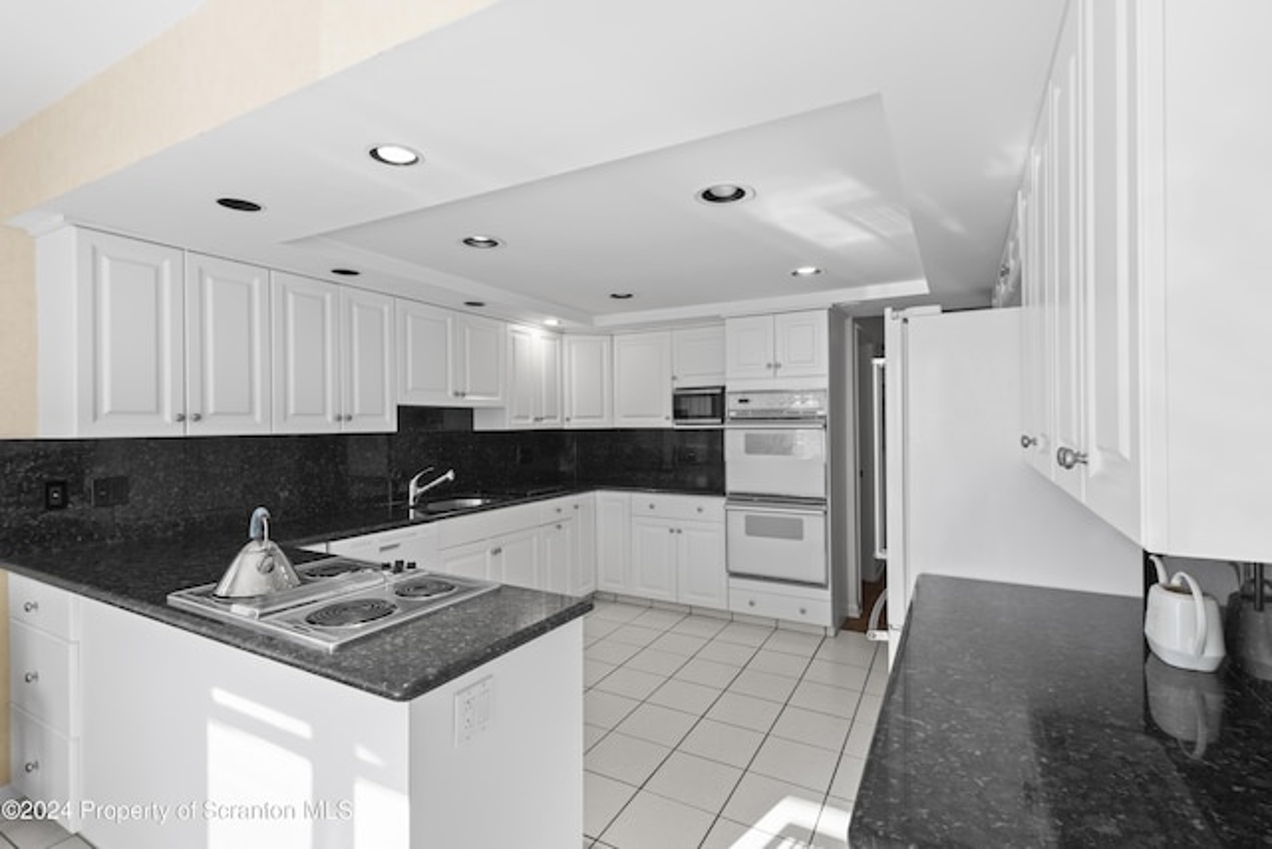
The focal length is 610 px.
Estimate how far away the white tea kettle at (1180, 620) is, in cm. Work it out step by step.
Opposite edges: (1150, 556), (1216, 670)
Physical span ≈ 28.6 cm
Span in the image = √((1216 - 1150)² + (670 - 556)²) = 132 px
Depth = focal length × physical span / span in the image = 610 × 28.6 / 132 = 132.2 cm
